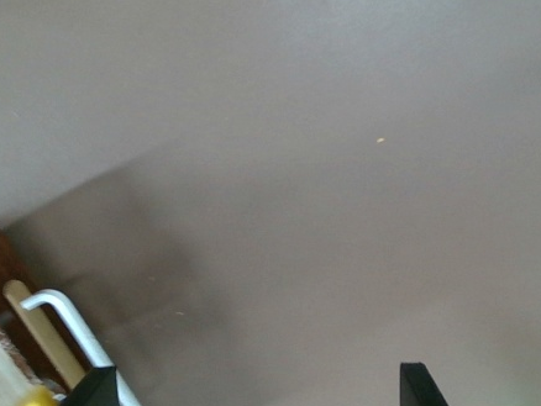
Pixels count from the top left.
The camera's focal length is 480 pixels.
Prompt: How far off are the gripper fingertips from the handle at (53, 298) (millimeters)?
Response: 323

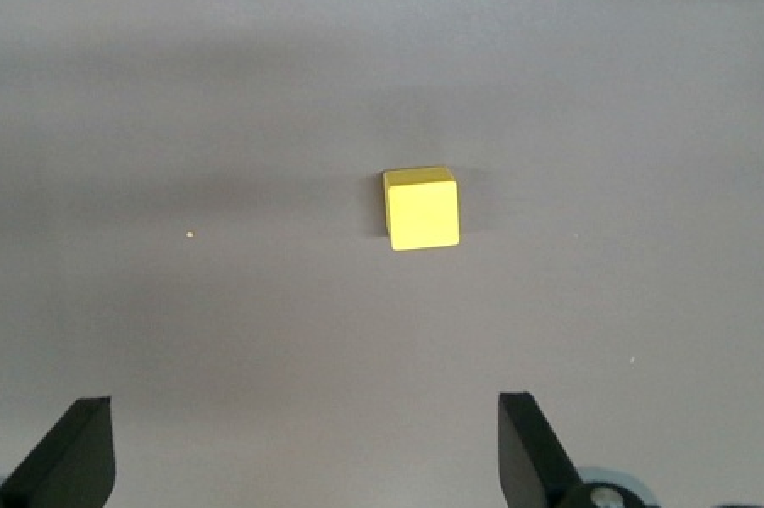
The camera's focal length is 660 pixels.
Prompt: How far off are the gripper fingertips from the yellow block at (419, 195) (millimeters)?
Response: 318

